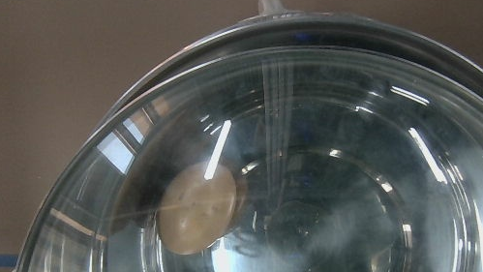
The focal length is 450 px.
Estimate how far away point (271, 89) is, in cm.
21.6
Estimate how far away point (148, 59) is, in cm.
32.2
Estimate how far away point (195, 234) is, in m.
0.26
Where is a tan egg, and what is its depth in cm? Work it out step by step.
Location: (196, 207)
Edges: (180, 253), (207, 180)
Size in the image = √((207 - 180)² + (253 - 180)²) = 78 px
Physical size ≈ 4.6 cm
Depth = focal length · physical size / size in the image = 450 · 4.6 / 78 = 26.5 cm
